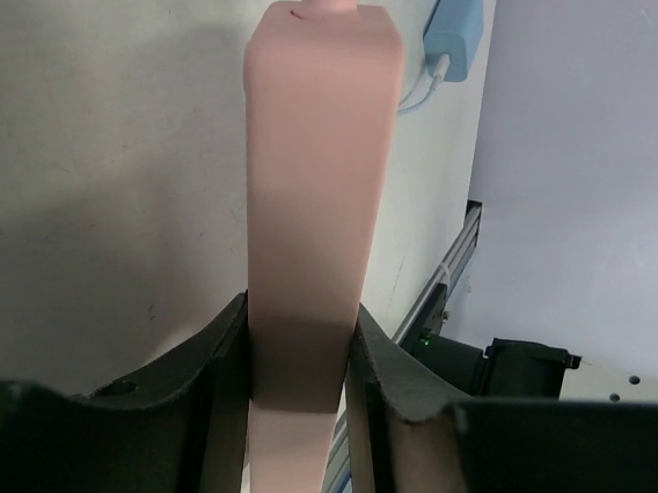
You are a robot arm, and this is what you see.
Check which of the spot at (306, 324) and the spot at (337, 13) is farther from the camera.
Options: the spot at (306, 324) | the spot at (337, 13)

the spot at (306, 324)

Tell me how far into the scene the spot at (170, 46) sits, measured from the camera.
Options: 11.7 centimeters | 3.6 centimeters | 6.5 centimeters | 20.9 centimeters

11.7 centimeters

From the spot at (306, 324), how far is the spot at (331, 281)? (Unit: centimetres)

1.6 centimeters

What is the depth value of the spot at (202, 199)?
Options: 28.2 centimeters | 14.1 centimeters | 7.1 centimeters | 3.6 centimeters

14.1 centimeters

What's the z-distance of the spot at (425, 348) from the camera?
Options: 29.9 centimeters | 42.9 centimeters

42.9 centimeters

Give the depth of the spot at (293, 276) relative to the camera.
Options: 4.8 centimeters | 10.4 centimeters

10.4 centimeters

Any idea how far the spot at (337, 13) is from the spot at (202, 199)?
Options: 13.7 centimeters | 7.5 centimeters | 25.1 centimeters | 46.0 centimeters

7.5 centimeters

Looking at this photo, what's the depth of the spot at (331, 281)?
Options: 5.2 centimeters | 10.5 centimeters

10.5 centimeters

